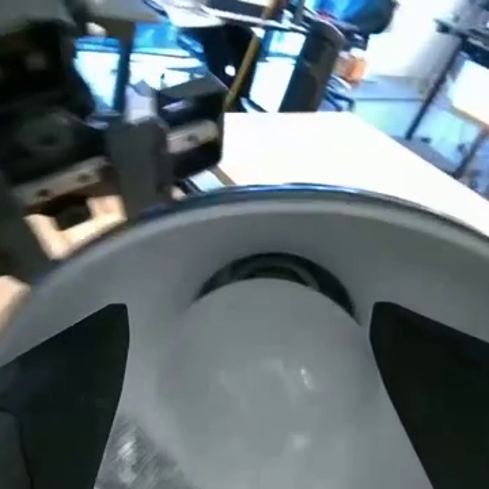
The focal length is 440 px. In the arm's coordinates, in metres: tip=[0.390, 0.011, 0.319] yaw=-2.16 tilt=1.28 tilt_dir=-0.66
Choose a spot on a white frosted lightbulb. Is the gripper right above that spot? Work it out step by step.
White frosted lightbulb: at (265, 338)
Where the gripper would land: (210, 419)
Error right in the picture ≈ 0.012 m
Error up in the picture ≈ 0.015 m
Picture right, in the arm's axes = (cos(yaw), sin(yaw)) = (cos(-2.16), sin(-2.16)) = (-0.556, -0.831)
Picture up, in the arm's axes = (-sin(yaw), cos(yaw)) = (0.831, -0.556)
Move = error right × picture right + error up × picture up = 0.012 × (-0.556, -0.831) + 0.015 × (0.831, -0.556) = (0.006, -0.018) m
Target = tip + move = (0.390, 0.011) + (0.006, -0.018) = (0.396, -0.007) m
Length of the move = √(0.006² + (-0.018)²) = 0.019 m
Lined up (within 0.02 m)? 0.019 < 0.02, so yes
